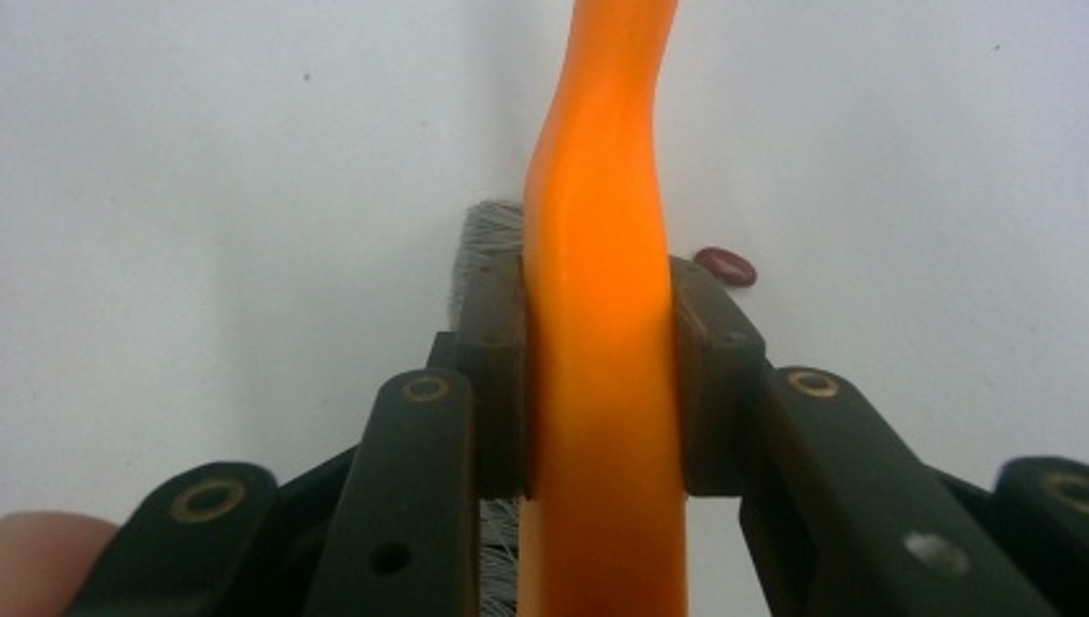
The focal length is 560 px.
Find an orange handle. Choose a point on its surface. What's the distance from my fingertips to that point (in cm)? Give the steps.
Where the fingertips would meet: pixel (587, 340), depth ≈ 11.2 cm
Orange handle: pixel (602, 512), depth ≈ 8.0 cm
Ahead = object depth - fingertip depth = 8.0 - 11.2 = -3.2 cm
Right of the fingertips ≈ 0.0 cm
Down from the fingertips ≈ 2.3 cm
Total distance = √(ahead² + right² + down²) = √((-3.2)² + 0.0² + 2.3²) = 3.9 cm
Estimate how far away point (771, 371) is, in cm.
7.6
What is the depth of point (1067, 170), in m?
0.161
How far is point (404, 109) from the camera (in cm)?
16.0
